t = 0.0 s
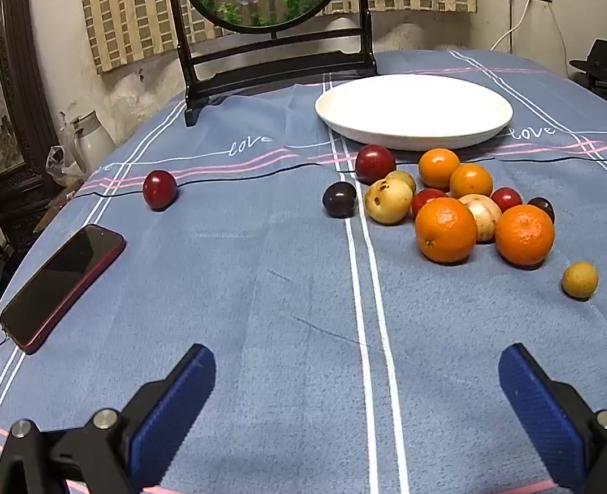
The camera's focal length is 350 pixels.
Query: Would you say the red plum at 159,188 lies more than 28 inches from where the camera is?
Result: No.
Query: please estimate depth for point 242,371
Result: 7.6 inches.
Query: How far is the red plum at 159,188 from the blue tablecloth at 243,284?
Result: 6.8 inches.
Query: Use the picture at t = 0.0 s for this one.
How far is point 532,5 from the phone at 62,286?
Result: 63.5 inches.
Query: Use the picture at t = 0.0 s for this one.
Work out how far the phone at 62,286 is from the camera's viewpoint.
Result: 10.9 inches.
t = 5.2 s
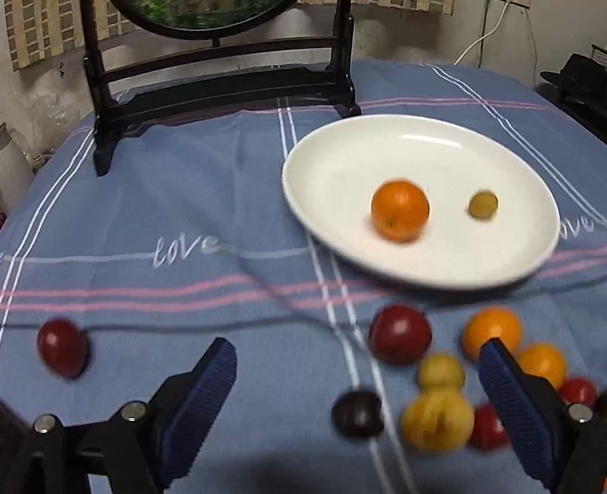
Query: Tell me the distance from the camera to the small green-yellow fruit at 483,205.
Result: 10.9 inches.
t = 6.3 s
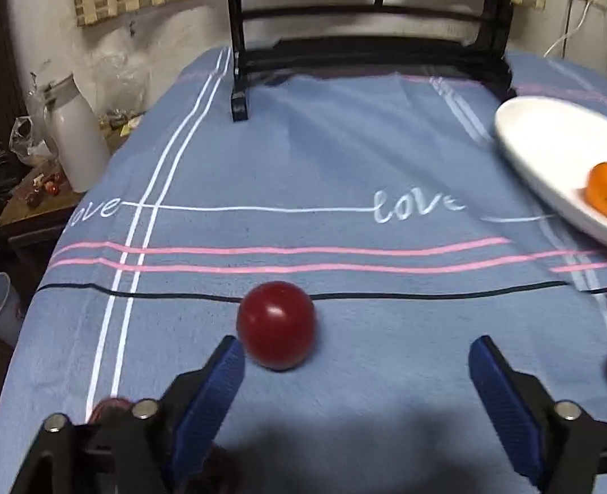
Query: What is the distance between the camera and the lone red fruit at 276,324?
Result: 5.9 inches.
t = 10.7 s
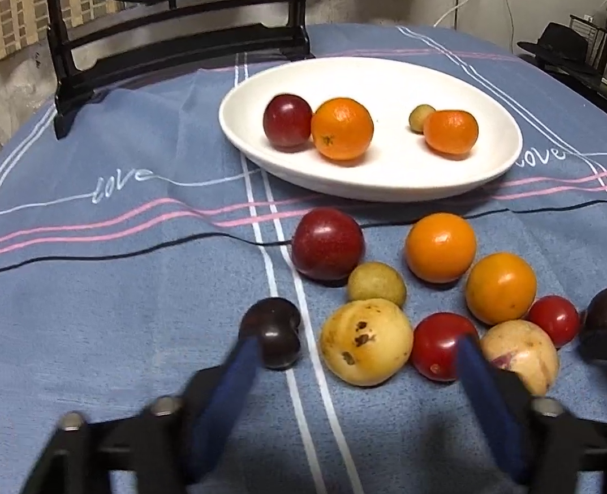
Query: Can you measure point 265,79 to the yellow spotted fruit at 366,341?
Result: 11.4 inches.
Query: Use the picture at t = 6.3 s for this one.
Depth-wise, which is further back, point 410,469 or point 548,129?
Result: Point 548,129.
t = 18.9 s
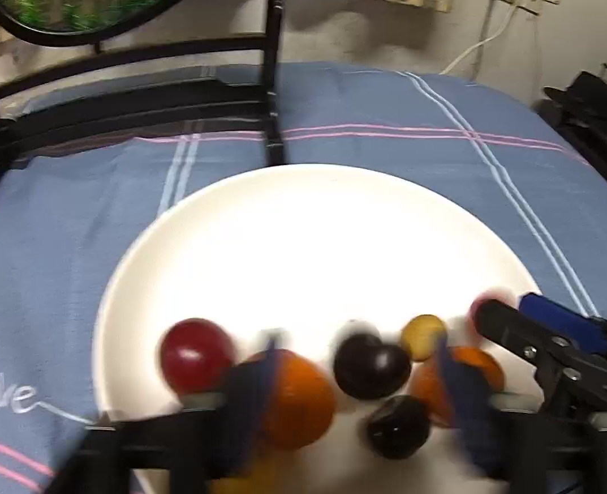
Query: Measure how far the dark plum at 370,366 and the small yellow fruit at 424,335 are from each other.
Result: 1.8 inches.
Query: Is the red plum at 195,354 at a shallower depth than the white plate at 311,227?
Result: Yes.
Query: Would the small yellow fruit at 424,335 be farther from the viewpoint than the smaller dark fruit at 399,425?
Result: Yes.
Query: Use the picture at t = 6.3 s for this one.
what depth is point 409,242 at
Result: 8.4 inches.
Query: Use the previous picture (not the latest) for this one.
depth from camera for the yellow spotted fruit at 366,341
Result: 4.9 inches.
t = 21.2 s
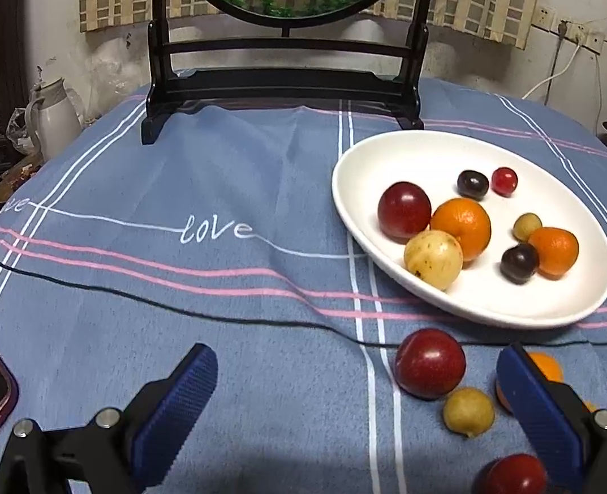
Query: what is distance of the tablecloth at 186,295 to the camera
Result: 8.6 inches.
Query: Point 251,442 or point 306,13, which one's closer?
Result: Point 251,442.
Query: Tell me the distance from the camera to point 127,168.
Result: 13.2 inches.
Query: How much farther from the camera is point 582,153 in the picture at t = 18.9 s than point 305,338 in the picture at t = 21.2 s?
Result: 24.5 inches.
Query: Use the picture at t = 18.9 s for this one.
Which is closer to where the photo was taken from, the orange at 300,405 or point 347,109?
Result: The orange at 300,405.
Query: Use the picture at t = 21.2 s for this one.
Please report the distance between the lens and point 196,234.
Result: 10.2 inches.
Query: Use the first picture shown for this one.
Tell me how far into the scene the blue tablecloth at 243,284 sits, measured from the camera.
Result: 9.8 inches.
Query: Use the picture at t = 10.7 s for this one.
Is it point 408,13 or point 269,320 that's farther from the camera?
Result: Point 408,13.
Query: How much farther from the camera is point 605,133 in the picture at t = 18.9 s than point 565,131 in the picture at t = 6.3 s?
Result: 15.7 inches.
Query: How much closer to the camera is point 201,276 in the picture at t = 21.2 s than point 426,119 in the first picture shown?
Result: 7.1 inches.
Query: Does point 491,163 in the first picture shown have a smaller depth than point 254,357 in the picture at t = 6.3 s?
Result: No.
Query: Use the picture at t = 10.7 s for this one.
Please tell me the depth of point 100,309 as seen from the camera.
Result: 6.9 inches.
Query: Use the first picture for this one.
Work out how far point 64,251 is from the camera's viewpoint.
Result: 12.3 inches.
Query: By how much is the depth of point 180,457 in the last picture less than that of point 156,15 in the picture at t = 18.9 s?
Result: 3.6 inches.
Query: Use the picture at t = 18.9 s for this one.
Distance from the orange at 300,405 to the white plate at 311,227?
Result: 5.4 inches.
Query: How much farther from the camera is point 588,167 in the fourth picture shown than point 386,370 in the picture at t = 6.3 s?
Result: 3.3 inches.
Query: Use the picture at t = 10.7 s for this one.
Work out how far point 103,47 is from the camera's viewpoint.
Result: 33.9 inches.
